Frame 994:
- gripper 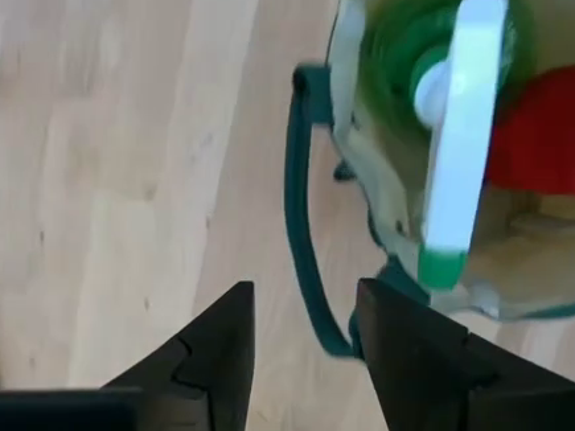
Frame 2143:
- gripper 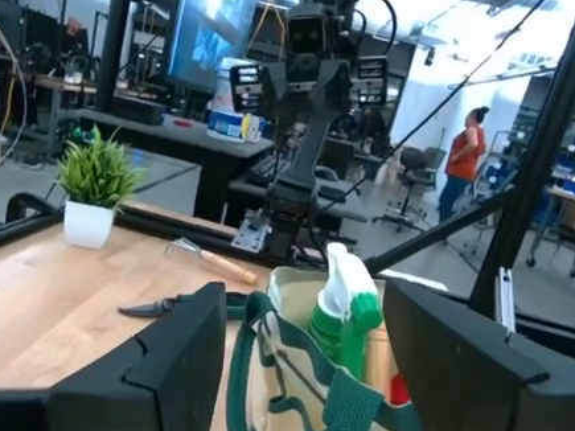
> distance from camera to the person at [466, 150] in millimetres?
That's 4886 mm.
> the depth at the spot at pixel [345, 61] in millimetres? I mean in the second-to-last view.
Estimated at 176 mm.
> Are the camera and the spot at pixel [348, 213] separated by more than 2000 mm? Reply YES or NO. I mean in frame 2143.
NO
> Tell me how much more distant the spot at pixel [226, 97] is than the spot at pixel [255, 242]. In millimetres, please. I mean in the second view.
The spot at pixel [226, 97] is farther by 357 mm.
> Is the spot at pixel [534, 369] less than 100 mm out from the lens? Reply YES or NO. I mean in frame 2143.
YES
